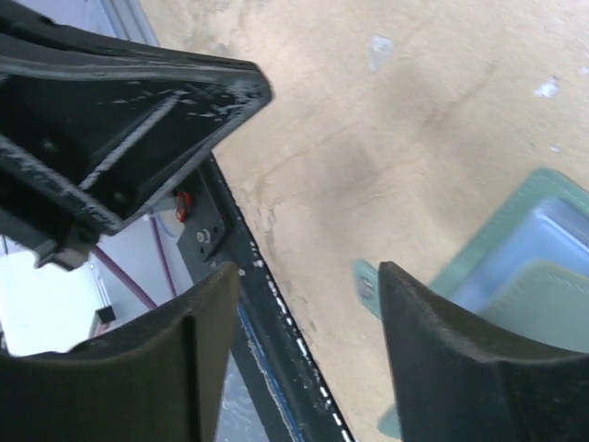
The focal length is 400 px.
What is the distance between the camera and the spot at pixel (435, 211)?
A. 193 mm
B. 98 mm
A. 193 mm
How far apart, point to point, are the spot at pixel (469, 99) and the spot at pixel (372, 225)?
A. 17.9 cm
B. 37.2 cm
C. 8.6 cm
C. 8.6 cm
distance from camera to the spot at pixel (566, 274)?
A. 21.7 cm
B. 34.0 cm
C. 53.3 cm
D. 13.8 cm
D. 13.8 cm
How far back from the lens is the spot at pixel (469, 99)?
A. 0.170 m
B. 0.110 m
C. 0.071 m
A. 0.170 m
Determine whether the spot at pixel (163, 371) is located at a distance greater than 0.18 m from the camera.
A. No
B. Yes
A. No
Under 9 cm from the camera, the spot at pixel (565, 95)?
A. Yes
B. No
B. No
